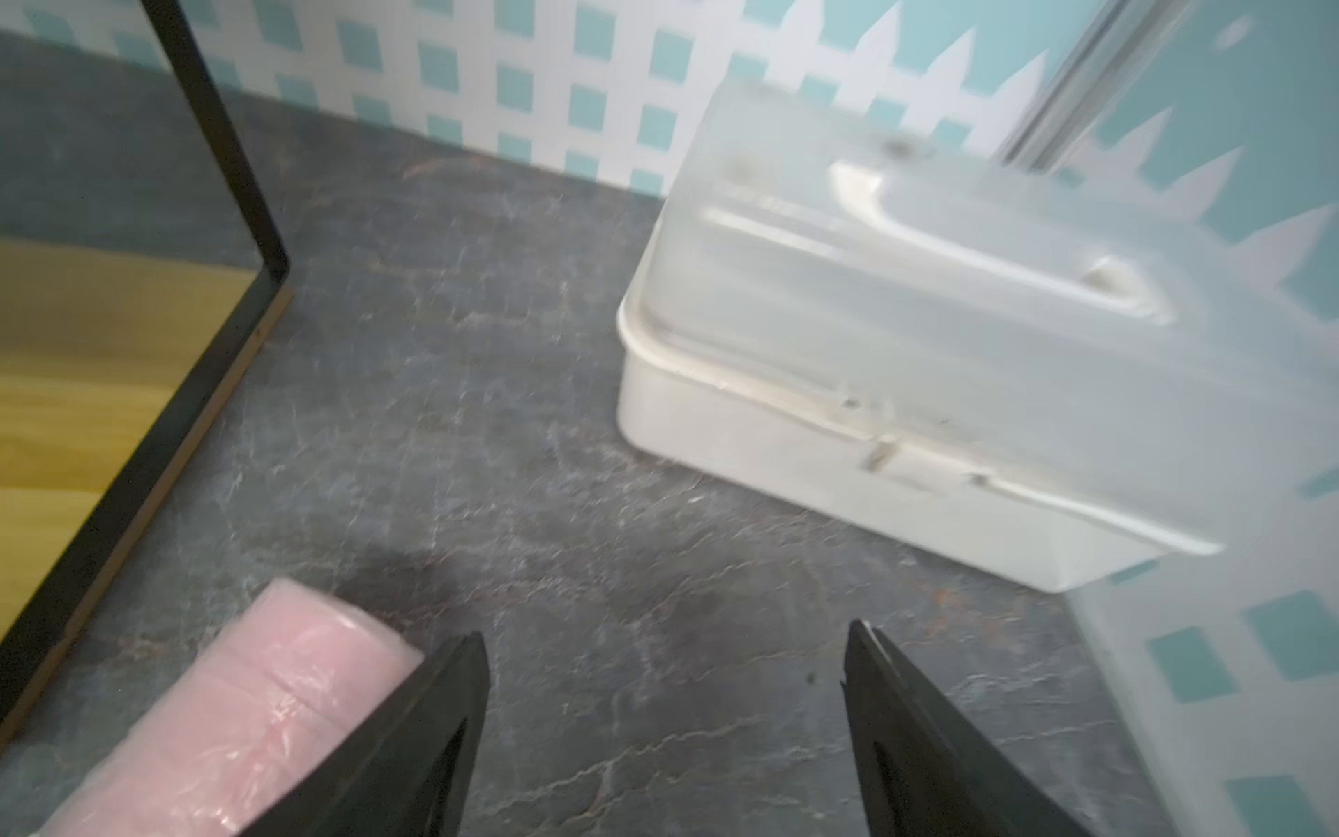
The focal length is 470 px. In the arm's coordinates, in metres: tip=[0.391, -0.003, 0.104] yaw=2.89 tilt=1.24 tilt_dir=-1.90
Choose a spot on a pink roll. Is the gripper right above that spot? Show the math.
Pink roll: pixel (300, 667)
Going straight down, the gripper lands at: (605, 760)
Error right in the image ≈ -0.091 m
Error up in the image ≈ 0.011 m
Image right, in the arm's axes = (cos(yaw), sin(yaw)) = (cos(2.89), sin(2.89)) = (-0.969, 0.249)
Image up, in the arm's axes = (-sin(yaw), cos(yaw)) = (-0.249, -0.969)
Move = error right × image right + error up × image up = -0.091 × (-0.969, 0.249) + 0.011 × (-0.249, -0.969) = (0.085, -0.033) m
Goal = tip + move = (0.391, -0.003) + (0.085, -0.033) = (0.476, -0.036) m
Length of the move = √(0.085² + (-0.033)²) = 0.091 m
Lined up (within 0.02 m)? 0.091 ≥ 0.02, so no
